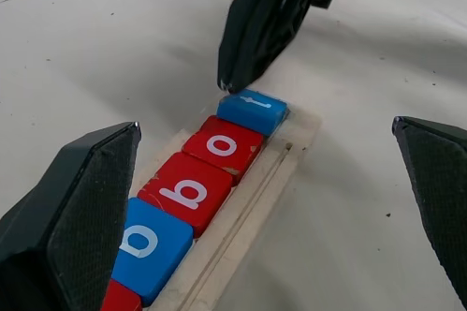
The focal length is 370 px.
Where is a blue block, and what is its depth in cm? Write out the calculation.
Pixel: (156, 239)
Opposite edges: (127, 287), (165, 213)
Span in pixels = √((165 - 127)² + (287 - 213)²) = 83 px
Real span ≈ 3.0 cm
Distance from the camera = focal length × real span / span in pixels = 370 × 3.0 / 83 = 13.4 cm
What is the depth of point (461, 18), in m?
0.372
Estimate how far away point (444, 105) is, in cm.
24.7
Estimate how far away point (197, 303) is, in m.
0.132
